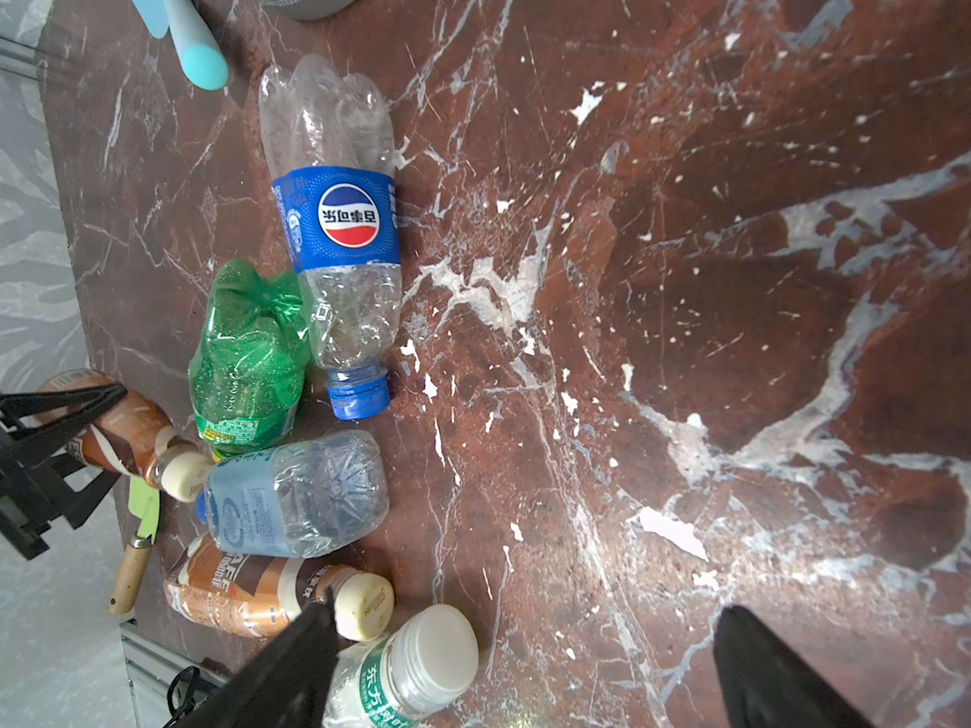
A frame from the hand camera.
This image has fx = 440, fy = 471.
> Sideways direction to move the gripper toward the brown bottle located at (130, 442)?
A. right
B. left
B. left
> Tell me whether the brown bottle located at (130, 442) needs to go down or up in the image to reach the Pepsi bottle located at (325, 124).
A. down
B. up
B. up
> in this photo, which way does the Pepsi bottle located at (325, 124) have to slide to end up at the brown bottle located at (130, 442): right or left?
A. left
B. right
A. left
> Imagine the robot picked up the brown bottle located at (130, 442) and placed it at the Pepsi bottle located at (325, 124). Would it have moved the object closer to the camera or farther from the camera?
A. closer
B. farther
A. closer
